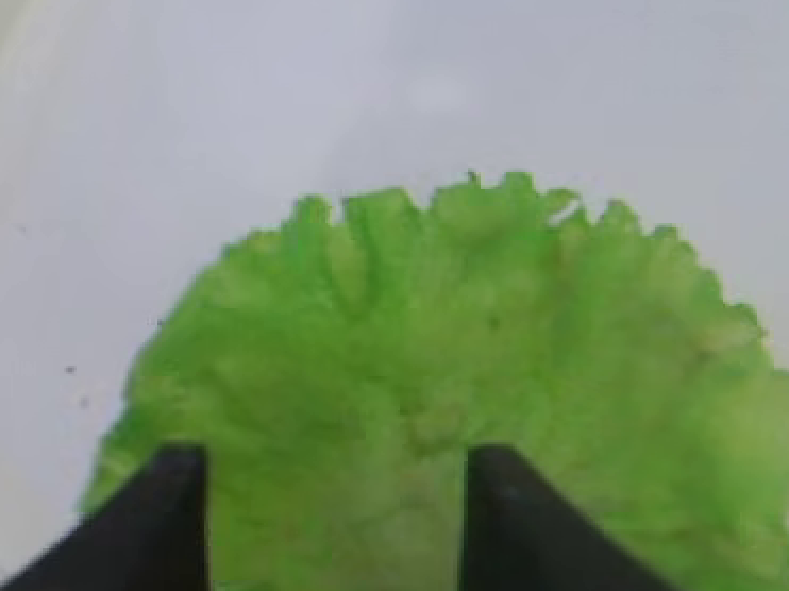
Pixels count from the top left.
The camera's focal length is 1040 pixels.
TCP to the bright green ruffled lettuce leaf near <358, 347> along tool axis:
7cm.
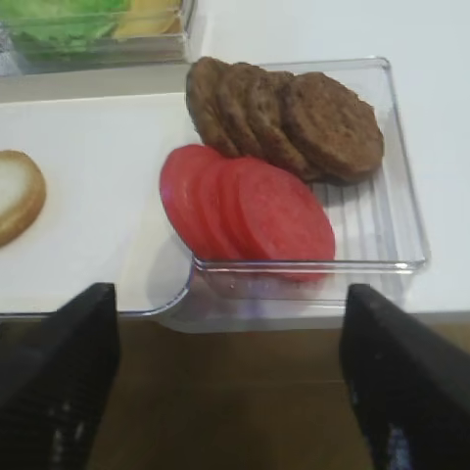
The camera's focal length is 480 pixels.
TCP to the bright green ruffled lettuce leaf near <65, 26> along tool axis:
40cm.
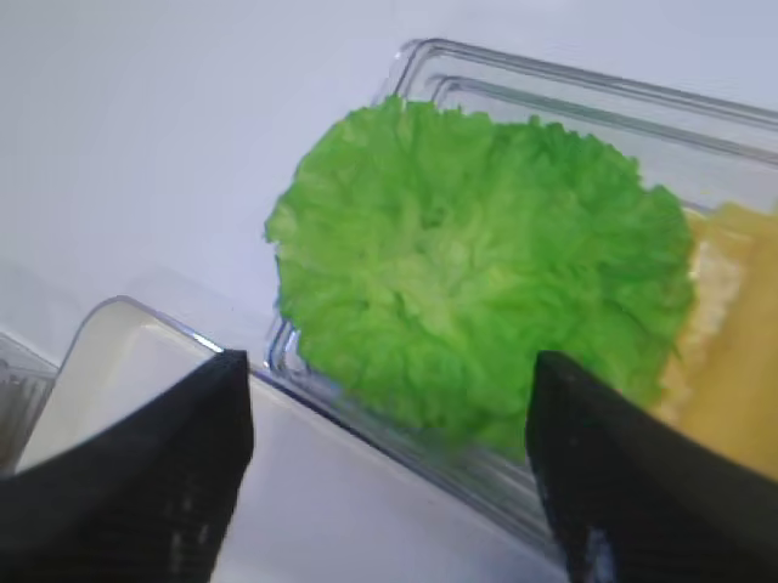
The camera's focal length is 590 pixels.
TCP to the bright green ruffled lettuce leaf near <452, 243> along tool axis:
10cm.
